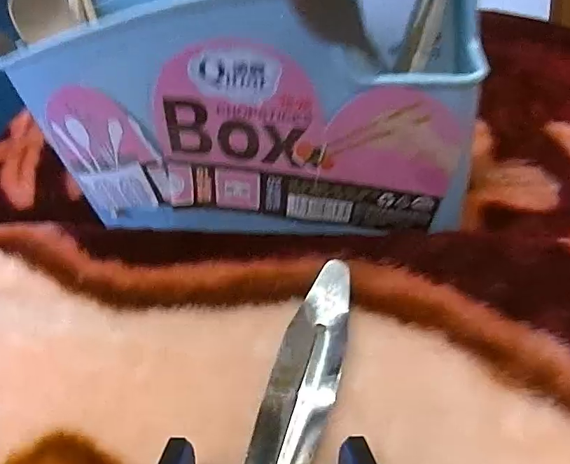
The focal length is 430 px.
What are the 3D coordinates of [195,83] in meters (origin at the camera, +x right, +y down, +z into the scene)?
(-0.029, -0.053, 0.141)

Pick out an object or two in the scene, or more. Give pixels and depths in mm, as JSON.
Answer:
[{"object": "plush blanket", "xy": [508, 386], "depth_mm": 123}, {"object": "steel knife", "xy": [298, 386], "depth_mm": 133}, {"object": "pale blue utensil box", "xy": [263, 134], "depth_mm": 154}]

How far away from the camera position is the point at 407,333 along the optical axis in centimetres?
14.3

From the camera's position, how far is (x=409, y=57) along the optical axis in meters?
0.165

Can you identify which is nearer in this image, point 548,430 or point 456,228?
point 548,430

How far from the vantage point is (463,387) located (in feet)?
0.413

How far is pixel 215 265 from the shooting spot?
0.588 ft

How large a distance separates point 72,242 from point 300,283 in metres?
0.130

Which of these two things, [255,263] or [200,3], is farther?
[255,263]

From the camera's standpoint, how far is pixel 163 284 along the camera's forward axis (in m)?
0.177

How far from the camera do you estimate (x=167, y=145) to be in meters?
0.164

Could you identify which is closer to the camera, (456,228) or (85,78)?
(85,78)

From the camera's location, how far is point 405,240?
173 millimetres

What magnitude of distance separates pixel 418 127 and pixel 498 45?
235mm

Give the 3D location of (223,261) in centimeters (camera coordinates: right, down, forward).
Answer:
(-2.6, 1.2, 18.1)

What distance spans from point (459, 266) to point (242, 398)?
9.6 centimetres

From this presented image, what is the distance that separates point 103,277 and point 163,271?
0.032 meters

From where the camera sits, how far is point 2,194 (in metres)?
0.279
